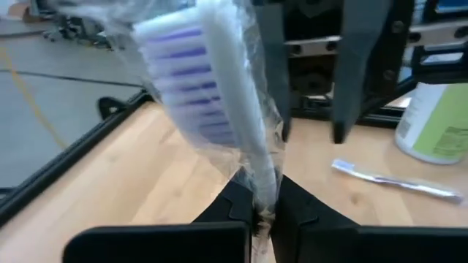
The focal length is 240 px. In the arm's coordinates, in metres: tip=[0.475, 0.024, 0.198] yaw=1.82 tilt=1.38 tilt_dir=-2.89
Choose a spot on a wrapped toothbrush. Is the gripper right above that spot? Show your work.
Wrapped toothbrush: pixel (219, 95)
Where the gripper would land: below the picture
Offset right in the picture ≈ -0.015 m
Offset up in the picture ≈ -0.023 m (measured in the arm's xy plane; from this camera angle, the point appears above the landing spot)
Picture right, in the arm's axes = (cos(yaw), sin(yaw)) = (cos(1.82), sin(1.82)) = (-0.247, 0.969)
Picture up, in the arm's axes = (-sin(yaw), cos(yaw)) = (-0.969, -0.247)
Move = offset right × picture right + offset up × picture up = -0.015 × (-0.247, 0.969) + (-0.023) × (-0.969, -0.247) = (0.026, -0.009) m
Goal = tip + move = (0.475, 0.024) + (0.026, -0.009) = (0.501, 0.015) m
Distance to move = √(0.026² + (-0.009)²) = 0.028 m
Lined up (within 0.02 m)? 0.028 ≥ 0.02, so no
